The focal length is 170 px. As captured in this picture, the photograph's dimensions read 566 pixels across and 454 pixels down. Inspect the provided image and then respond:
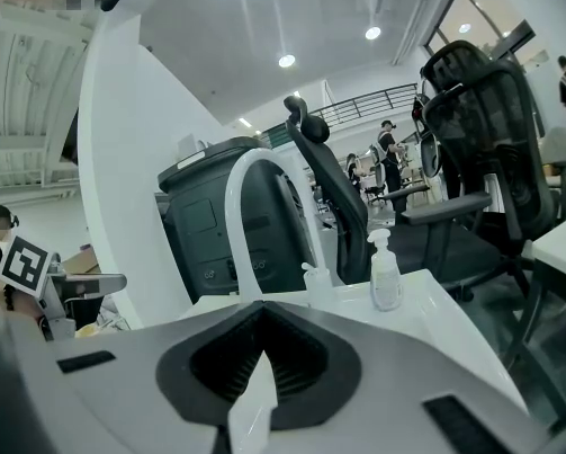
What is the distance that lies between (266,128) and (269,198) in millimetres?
6188

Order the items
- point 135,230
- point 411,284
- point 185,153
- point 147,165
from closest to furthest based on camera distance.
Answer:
point 411,284
point 135,230
point 147,165
point 185,153

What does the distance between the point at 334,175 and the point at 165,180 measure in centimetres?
67.7

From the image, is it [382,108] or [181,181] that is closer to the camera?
[181,181]

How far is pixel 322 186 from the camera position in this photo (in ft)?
1.845

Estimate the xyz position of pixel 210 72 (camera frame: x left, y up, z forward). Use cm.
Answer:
(174.4, 395.4, 315.6)

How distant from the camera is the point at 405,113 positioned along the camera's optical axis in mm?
4157

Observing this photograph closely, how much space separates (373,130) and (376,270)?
643.0cm

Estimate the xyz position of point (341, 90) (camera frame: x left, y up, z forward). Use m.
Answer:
(-2.025, 4.426, 4.572)

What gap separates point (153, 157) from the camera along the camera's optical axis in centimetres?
147.2

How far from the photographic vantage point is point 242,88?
13.805ft

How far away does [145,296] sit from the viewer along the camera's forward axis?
485mm

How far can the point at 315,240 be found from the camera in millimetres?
338

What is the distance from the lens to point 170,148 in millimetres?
1744

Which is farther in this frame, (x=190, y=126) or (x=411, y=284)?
(x=190, y=126)

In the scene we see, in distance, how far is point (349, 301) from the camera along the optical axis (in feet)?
1.252

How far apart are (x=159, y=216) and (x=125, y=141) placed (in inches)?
14.25

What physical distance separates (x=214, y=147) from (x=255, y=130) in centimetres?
615.8

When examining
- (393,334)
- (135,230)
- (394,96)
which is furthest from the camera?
(394,96)

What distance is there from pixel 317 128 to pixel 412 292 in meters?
0.756

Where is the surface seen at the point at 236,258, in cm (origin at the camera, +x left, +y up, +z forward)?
(4.4, -3.0, 15.7)

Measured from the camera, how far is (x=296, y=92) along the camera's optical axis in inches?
192.10

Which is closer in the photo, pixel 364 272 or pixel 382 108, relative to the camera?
pixel 364 272
